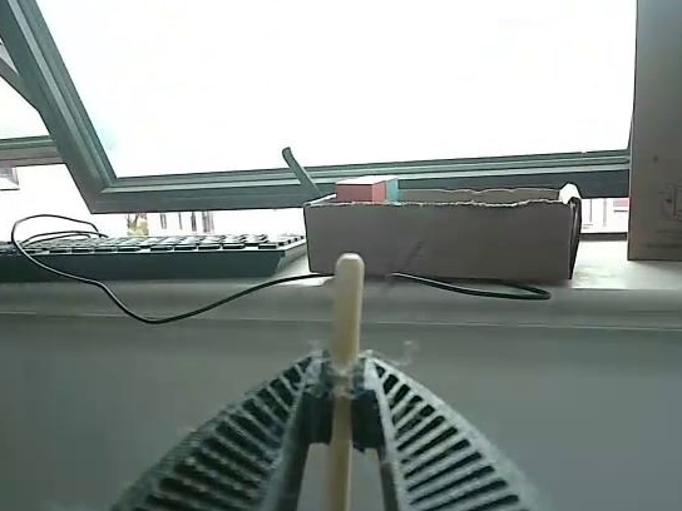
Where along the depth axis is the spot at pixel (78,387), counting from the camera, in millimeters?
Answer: Around 527 mm.
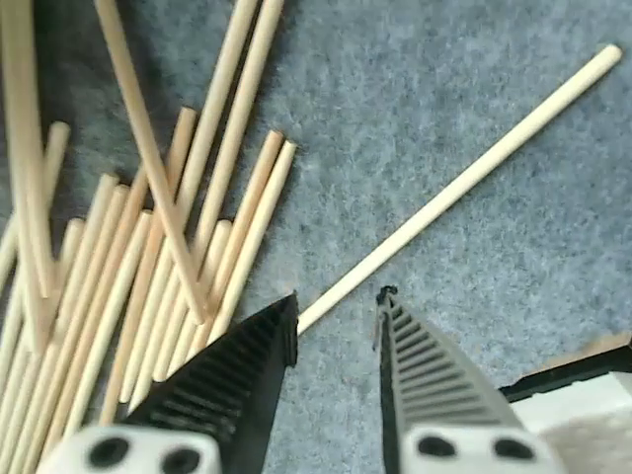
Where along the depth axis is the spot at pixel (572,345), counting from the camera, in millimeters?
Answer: Around 173 mm.
